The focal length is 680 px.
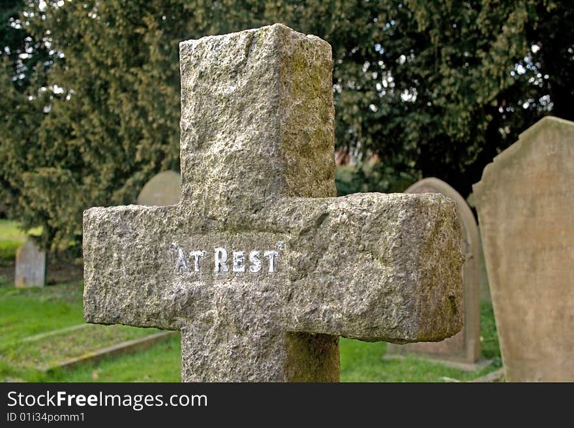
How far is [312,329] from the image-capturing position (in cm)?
231

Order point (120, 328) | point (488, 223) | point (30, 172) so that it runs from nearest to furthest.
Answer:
point (488, 223) → point (120, 328) → point (30, 172)

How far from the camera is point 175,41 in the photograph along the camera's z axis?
29.8ft

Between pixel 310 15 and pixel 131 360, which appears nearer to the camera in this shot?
pixel 131 360

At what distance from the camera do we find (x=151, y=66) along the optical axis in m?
9.27

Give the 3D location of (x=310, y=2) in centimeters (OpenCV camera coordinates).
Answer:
(29, -266, 859)

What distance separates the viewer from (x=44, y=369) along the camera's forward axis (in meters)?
5.96

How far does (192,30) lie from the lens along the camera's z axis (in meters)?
9.28

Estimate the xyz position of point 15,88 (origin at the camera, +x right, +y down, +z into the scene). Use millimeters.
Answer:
(-4507, -2089, 11328)

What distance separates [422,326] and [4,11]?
1206cm

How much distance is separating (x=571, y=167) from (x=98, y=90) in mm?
7415

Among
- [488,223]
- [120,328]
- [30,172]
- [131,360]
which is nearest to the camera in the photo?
[488,223]

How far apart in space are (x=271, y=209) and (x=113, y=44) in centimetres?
792

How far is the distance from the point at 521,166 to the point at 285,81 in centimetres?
296

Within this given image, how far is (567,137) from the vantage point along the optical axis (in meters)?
4.63

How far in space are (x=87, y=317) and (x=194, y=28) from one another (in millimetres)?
7112

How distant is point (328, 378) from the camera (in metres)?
2.58

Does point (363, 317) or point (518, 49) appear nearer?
point (363, 317)

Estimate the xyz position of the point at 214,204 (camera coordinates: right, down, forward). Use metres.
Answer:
(-0.27, -0.03, 2.51)

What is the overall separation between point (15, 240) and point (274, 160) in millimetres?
17563

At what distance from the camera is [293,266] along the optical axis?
232 centimetres

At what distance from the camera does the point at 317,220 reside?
7.48 feet

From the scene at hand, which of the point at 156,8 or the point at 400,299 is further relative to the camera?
the point at 156,8
